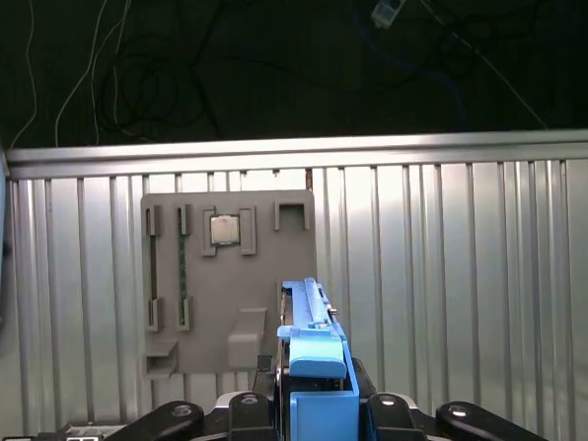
**Question:** What's the distance to the grey fixture plate at pixel (x=231, y=278) from the camera position? (Unit: m)
If it isn't there, say 'None'.
**Answer:** Approximately 0.465 meters

**Question:** How far away does the spot at (x=531, y=325) sit from the point where this was shot? (Unit: m)
**Answer:** Approximately 0.489 meters

**Question:** Say the depth of the spot at (x=414, y=158). (Unit: m)
**Answer:** Approximately 0.483 meters

